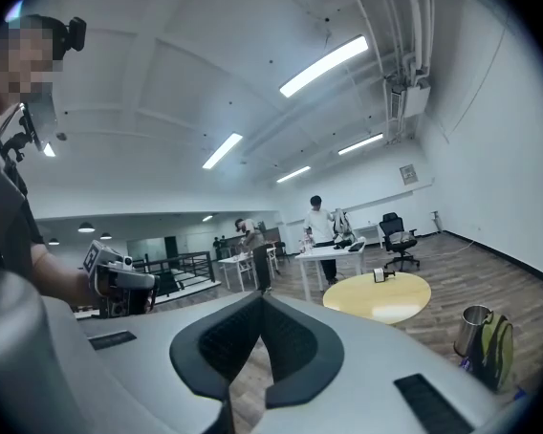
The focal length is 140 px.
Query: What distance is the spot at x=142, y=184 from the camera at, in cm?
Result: 297.1cm
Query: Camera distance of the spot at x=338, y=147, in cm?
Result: 442.8cm
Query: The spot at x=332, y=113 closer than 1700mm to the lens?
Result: no
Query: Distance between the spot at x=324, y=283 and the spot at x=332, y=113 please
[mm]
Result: 3944mm
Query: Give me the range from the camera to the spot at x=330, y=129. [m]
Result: 3.624m
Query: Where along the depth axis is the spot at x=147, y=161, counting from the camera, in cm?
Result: 307.4cm
